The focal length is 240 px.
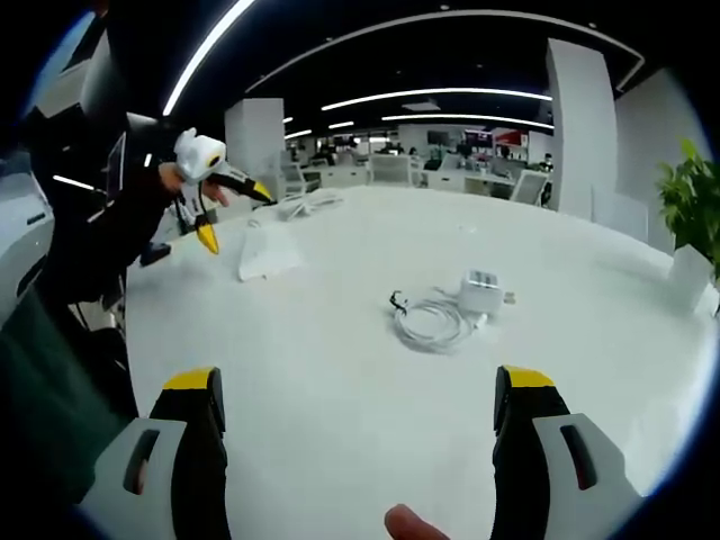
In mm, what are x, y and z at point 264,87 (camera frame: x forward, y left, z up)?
(3425, 1873, 3623)

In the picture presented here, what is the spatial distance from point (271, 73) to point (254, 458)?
475.6 centimetres

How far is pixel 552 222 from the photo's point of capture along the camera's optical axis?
1.815 ft

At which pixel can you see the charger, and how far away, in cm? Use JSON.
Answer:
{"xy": [485, 293], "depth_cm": 21.1}

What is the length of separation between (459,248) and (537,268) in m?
0.144

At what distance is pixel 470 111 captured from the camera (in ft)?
12.845

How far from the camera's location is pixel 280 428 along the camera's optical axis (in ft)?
0.426

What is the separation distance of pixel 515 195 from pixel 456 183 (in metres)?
0.916

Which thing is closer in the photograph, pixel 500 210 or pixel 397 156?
pixel 500 210

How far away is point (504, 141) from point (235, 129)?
574.5 cm

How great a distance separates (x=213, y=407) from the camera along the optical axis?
6.8 centimetres

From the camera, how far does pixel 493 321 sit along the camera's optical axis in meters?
0.215

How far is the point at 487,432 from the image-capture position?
11.3cm

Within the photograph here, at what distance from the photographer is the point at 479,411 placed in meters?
0.130

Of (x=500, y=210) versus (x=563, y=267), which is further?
(x=500, y=210)

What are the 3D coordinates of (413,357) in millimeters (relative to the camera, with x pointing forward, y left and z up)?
(187, -46, -74)

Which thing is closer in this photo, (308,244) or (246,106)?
(308,244)

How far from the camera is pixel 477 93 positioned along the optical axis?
3.444 meters
